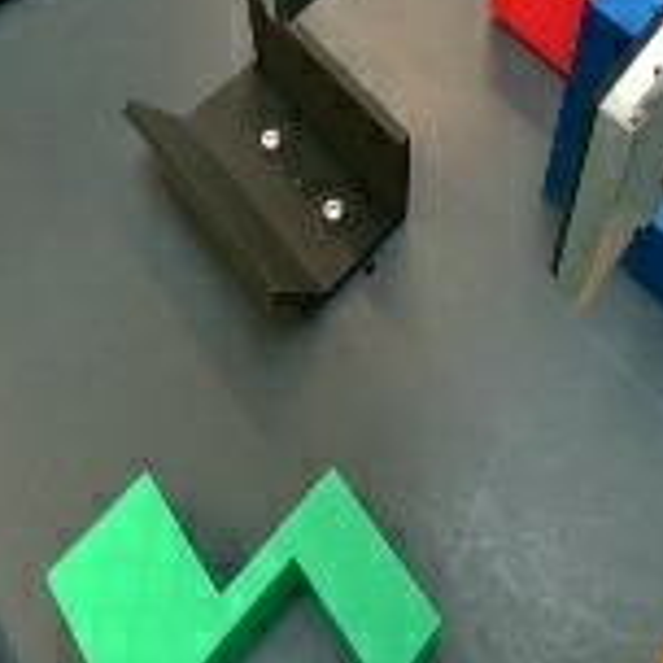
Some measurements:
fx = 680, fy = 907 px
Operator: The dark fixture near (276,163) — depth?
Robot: 36.4cm
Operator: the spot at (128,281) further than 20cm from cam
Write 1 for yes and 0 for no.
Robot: 1
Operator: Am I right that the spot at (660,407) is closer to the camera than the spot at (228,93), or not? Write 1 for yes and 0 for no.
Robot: 1
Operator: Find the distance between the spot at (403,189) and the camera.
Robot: 33.2cm
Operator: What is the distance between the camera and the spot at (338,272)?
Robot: 33.6cm
